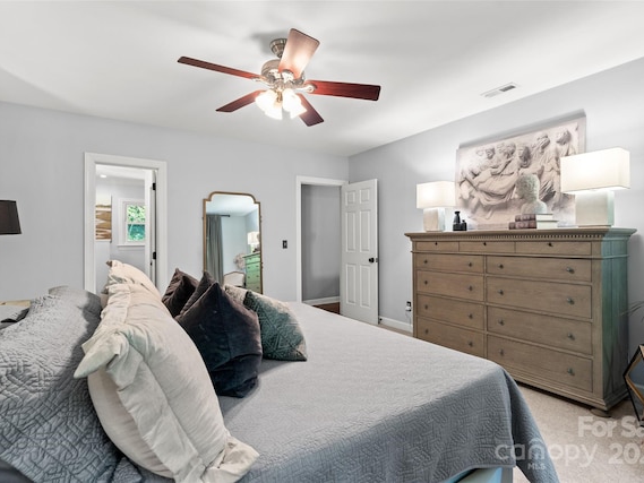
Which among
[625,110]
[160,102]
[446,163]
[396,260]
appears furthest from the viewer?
[396,260]

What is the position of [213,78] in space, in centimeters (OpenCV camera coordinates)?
(-85, -129, 273)

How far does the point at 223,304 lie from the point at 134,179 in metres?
5.50

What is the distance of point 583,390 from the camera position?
2.28 metres

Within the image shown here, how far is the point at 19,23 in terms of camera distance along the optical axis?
81.1 inches

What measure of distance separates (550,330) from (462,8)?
7.29ft

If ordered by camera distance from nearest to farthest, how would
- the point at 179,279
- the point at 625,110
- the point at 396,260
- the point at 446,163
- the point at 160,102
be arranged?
the point at 179,279 → the point at 625,110 → the point at 160,102 → the point at 446,163 → the point at 396,260

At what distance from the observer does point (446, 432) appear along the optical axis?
1166 millimetres

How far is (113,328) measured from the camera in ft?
2.61

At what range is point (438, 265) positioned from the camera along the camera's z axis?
3270 millimetres

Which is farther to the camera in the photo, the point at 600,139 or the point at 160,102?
the point at 160,102

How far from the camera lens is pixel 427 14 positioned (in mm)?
1947

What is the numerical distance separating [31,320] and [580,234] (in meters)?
2.90

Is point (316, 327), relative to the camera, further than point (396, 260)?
No

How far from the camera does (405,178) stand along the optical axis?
4.33 m

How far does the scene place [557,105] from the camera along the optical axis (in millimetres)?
2852

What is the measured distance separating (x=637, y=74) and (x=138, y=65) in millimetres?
3623

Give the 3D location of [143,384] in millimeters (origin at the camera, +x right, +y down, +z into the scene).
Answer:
(-387, 309, 754)

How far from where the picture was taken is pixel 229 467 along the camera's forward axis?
81 cm

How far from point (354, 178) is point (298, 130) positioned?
4.77 feet

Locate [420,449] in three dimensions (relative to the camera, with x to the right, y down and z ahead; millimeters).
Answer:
(320, 673, 1096)

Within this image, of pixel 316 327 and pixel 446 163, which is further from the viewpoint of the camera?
pixel 446 163

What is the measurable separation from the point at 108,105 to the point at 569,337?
4.34 metres
